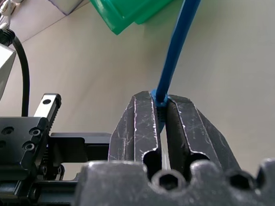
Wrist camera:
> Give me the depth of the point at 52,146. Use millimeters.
The depth is 142mm.
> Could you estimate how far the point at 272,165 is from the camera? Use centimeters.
Estimated at 4.8cm.
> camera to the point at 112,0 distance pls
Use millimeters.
200mm from the camera.
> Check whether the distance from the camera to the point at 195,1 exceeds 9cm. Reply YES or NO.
NO
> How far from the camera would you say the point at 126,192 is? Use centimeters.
I'd say 4.4cm.
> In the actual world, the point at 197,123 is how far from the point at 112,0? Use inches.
Estimated: 6.4in.
